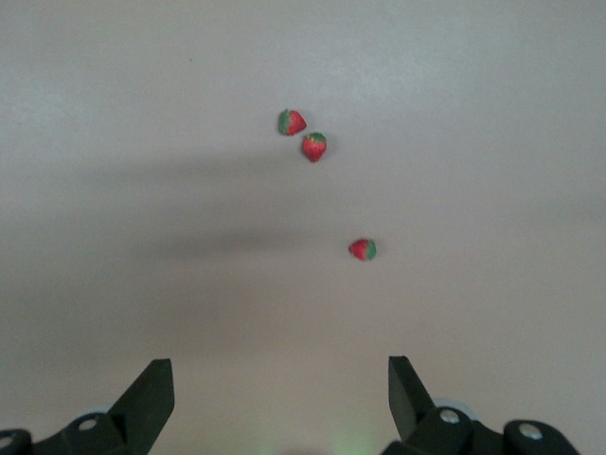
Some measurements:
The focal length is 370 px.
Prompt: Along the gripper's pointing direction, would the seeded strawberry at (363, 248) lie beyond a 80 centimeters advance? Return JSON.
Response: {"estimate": false}

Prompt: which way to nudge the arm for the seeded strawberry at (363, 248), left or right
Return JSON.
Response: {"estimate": "right"}

